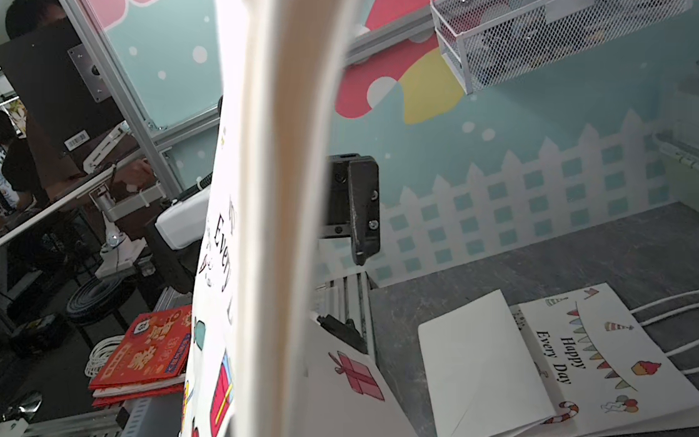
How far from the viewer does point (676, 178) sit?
78.4 cm

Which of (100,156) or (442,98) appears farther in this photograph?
(100,156)

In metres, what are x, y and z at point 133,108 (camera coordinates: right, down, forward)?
(-0.406, -0.194, 0.716)

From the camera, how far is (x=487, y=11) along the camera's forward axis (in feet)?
2.225

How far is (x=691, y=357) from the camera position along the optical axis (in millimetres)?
600

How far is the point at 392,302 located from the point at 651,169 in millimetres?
481

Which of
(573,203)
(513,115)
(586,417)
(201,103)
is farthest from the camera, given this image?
(573,203)

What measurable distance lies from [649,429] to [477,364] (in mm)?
177

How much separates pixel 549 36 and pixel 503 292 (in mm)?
373

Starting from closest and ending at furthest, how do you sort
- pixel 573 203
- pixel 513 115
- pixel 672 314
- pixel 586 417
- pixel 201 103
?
pixel 586 417 < pixel 672 314 < pixel 201 103 < pixel 513 115 < pixel 573 203

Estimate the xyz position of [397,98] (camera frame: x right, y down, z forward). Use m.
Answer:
(0.074, -0.196, 0.762)

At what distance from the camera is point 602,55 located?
2.468ft

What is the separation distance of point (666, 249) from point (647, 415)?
288mm

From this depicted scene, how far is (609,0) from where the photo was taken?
57.5 cm

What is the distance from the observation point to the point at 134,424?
0.754 m

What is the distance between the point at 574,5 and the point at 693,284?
0.385 metres

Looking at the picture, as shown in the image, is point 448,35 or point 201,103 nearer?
point 448,35

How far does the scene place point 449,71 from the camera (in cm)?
74.7

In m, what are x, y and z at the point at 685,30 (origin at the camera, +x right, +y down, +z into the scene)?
(0.481, -0.262, 0.742)

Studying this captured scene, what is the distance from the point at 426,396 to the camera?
0.653m

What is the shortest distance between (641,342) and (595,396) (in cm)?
9.5

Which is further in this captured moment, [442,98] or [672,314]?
[442,98]

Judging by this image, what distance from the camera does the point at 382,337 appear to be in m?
0.765
